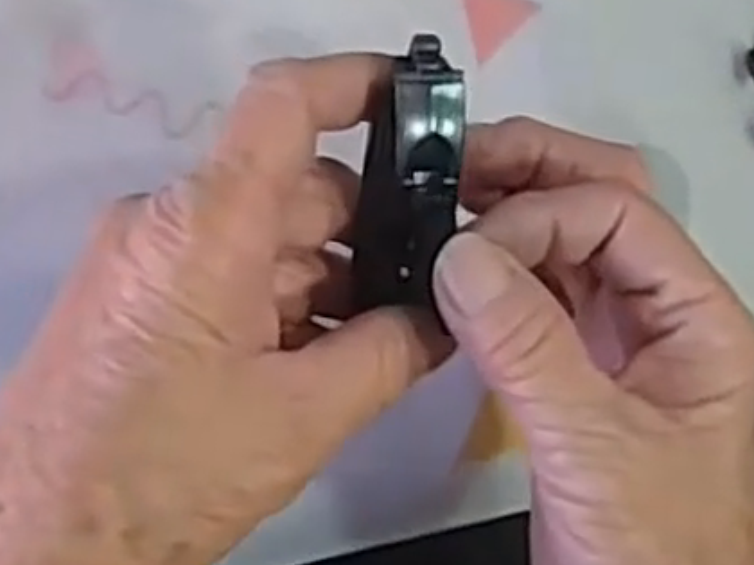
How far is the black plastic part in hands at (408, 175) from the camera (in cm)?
26.5
